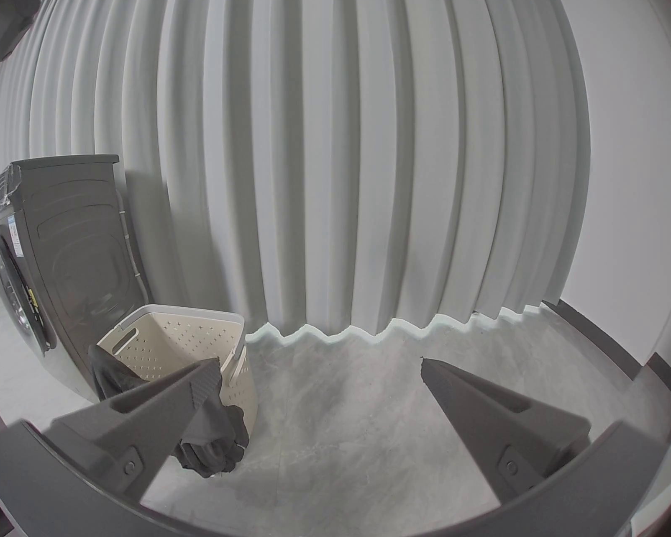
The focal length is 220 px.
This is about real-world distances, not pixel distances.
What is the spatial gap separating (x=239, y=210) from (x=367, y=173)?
484 mm

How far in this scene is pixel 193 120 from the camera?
605mm

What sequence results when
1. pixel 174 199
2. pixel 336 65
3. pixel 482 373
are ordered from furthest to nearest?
pixel 482 373, pixel 174 199, pixel 336 65

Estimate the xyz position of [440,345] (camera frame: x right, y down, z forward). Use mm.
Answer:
(475, 348, 917)

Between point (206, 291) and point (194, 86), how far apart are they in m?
0.851

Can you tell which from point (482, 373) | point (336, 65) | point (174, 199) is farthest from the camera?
point (482, 373)

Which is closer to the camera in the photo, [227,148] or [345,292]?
[227,148]

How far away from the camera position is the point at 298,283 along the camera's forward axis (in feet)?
2.891

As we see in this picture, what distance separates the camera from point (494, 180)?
2.378 feet

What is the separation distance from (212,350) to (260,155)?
67.3cm

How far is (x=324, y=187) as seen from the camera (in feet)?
2.345

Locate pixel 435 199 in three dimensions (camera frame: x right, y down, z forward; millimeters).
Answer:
(386, -257, 772)

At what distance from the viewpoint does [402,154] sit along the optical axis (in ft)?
2.246

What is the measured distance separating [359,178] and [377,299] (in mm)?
482

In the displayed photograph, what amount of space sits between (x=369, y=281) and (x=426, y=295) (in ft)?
0.886

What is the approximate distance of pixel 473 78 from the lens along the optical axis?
1.928 feet

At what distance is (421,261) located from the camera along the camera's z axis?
88.9cm

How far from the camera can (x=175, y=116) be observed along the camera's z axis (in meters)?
0.550

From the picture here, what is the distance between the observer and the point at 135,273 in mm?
635

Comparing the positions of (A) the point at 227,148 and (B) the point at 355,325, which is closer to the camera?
(A) the point at 227,148

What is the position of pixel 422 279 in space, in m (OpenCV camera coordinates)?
(0.372, 0.051, 0.910)

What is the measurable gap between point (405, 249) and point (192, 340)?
85.5 centimetres
